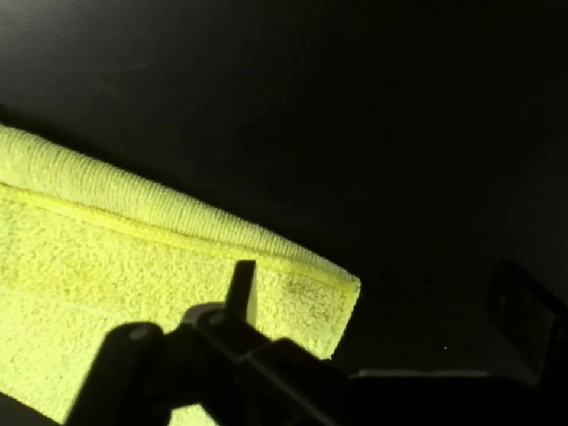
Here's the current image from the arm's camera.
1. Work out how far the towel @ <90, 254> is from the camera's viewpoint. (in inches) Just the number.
7.9
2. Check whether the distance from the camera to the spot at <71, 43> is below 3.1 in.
No
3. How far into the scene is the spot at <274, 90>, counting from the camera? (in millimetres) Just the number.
169
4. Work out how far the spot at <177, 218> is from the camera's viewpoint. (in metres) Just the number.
0.190
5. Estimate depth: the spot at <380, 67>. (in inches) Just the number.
6.3
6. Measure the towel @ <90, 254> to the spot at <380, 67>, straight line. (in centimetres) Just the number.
15.0
